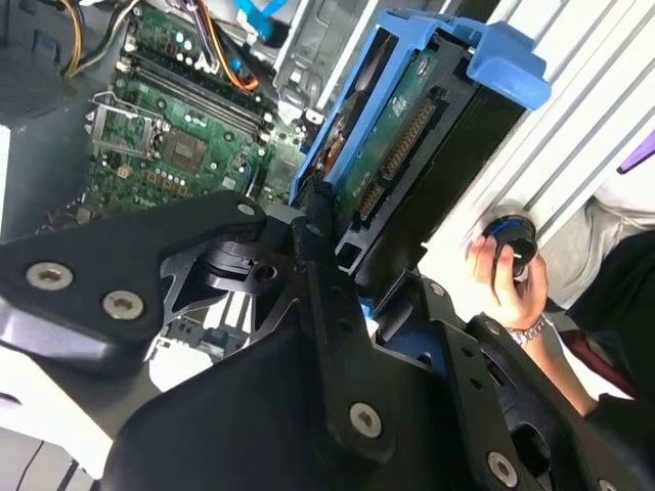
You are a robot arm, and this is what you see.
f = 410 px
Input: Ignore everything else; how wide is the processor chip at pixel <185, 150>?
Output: About 4.2 cm.
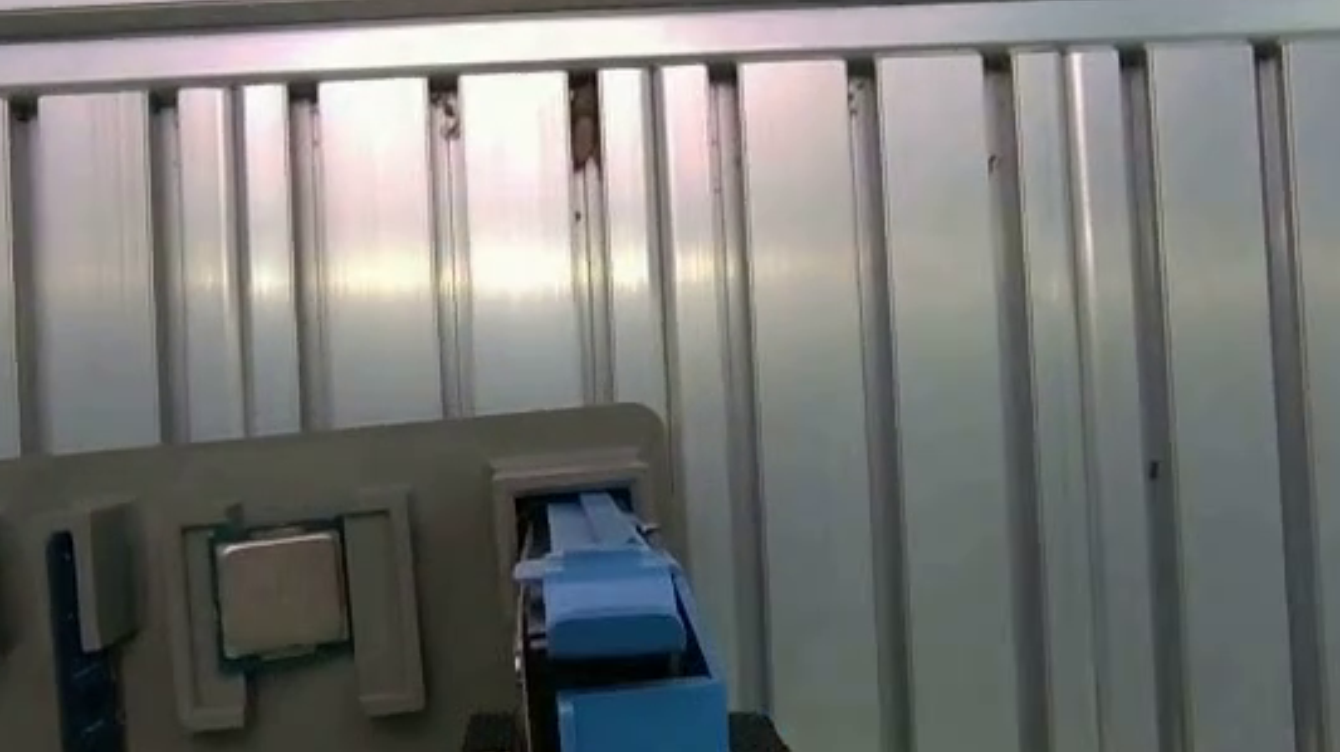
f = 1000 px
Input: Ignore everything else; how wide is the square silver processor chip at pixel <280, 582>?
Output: About 3.2 cm.
